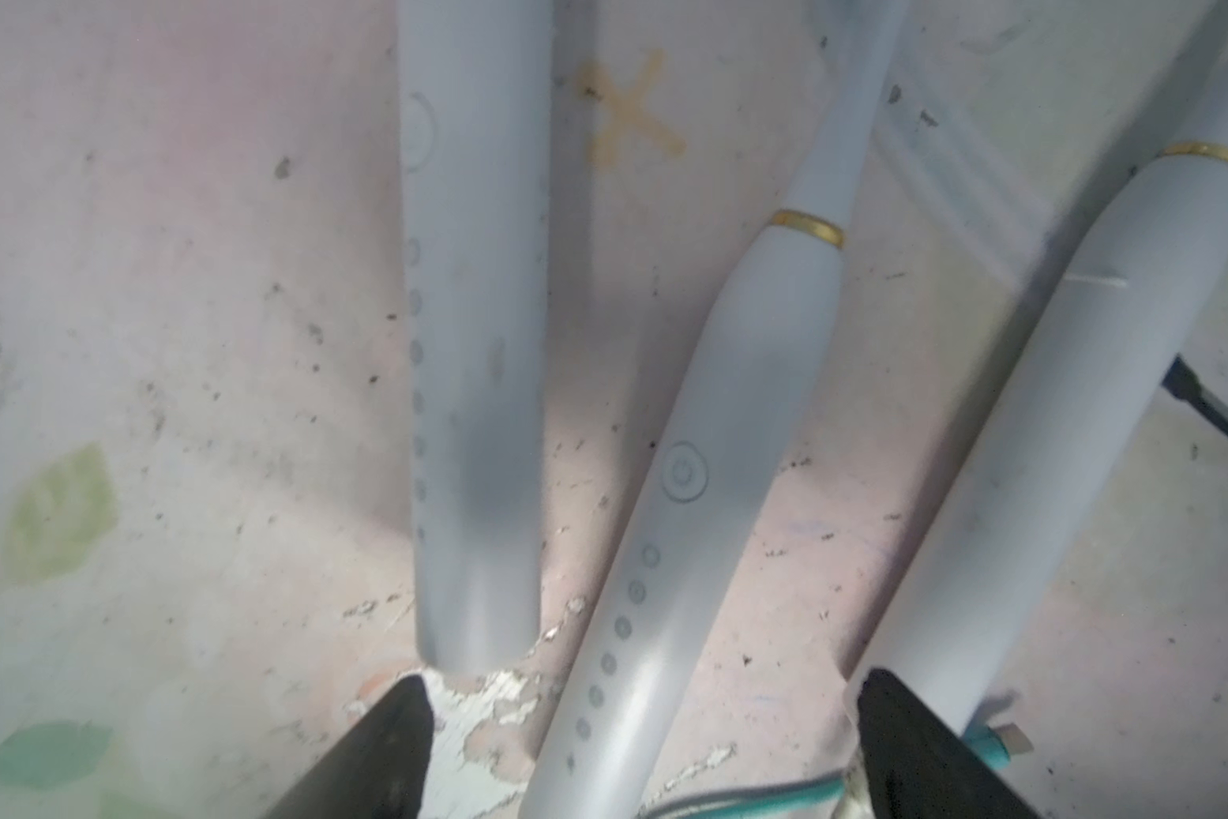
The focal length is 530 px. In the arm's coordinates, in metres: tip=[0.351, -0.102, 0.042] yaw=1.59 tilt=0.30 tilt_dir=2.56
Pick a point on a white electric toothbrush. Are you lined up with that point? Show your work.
White electric toothbrush: at (764, 336)
Spot straight below the gripper: (632, 623)
Offset right in the image ≈ 0.027 m
Offset up in the image ≈ 0.055 m
Image right, in the arm's axes = (cos(yaw), sin(yaw)) = (cos(1.59), sin(1.59)) = (-0.019, 1.000)
Image up, in the arm's axes = (-sin(yaw), cos(yaw)) = (-1.000, -0.019)
Move = offset right * image right + offset up * image up = 0.027 * (-0.019, 1.000) + 0.055 * (-1.000, -0.019) = (-0.056, 0.026) m
Target = tip + move = (0.351, -0.102) + (-0.056, 0.026) = (0.295, -0.076) m
Distance to move = sqrt((-0.056)^2 + 0.026^2) = 0.062 m
Lined up (within 0.02 m)? 0.062 >= 0.02, so no
